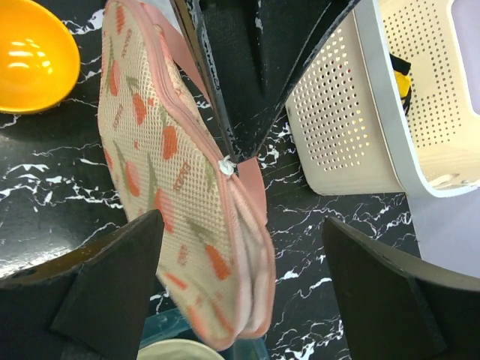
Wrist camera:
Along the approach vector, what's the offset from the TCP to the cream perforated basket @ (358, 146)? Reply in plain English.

The cream perforated basket @ (358, 146): 193 millimetres.

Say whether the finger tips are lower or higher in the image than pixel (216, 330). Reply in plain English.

The finger tips are higher in the image.

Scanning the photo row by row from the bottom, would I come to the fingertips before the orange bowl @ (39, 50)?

Yes.

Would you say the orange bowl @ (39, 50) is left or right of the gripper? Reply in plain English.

Left for the orange bowl.

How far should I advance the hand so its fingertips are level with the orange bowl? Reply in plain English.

The orange bowl: 213 millimetres.

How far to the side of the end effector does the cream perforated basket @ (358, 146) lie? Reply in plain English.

150 millimetres right or so.

